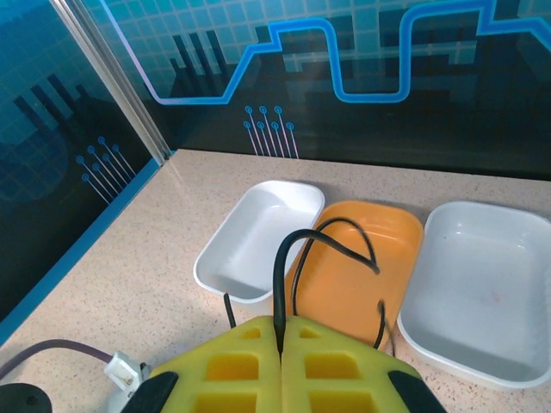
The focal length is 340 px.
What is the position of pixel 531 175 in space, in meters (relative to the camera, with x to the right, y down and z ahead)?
(0.441, -0.059, 0.577)

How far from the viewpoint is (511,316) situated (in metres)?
0.433

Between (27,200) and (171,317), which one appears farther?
(27,200)

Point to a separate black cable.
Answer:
(279, 267)

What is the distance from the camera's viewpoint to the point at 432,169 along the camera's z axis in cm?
65.1

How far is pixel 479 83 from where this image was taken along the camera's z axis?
507mm

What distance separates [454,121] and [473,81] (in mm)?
74

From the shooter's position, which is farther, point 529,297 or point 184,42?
point 184,42

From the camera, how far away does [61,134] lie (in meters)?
0.741

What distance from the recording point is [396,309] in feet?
1.354

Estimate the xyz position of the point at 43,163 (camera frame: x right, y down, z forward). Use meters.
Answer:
(-0.500, -0.101, 0.715)

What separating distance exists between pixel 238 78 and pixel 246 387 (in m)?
0.703

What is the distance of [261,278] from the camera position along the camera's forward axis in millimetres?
576

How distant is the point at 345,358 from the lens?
7.0cm

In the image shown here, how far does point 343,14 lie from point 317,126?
22.2 cm

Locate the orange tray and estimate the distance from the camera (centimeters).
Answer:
[344,287], 52.1 centimeters

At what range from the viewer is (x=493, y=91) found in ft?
1.662

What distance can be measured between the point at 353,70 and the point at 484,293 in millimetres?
404
